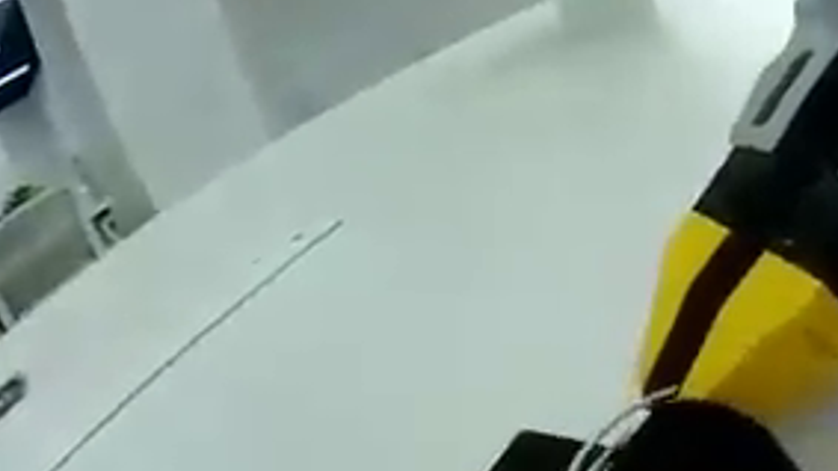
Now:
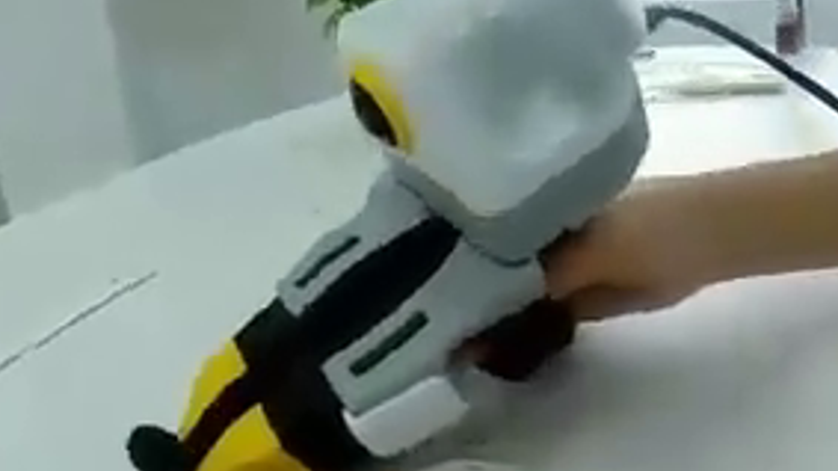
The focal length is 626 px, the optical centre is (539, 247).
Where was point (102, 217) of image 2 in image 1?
[264, 186]
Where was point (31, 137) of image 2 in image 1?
[166, 137]
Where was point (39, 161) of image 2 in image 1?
[180, 158]
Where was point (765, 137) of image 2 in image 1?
out of view
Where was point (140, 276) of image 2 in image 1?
[325, 229]
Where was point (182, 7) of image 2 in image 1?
out of view
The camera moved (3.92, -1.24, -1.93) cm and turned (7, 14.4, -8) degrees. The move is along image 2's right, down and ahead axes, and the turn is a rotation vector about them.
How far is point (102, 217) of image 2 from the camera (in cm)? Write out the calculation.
Match in image 1: (264, 186)
Lens distortion: too large to triangulate
Depth ≈ 51.0 cm
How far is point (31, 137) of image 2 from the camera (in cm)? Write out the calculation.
Match in image 1: (166, 137)
Lens distortion: too large to triangulate
Depth ≈ 163.2 cm
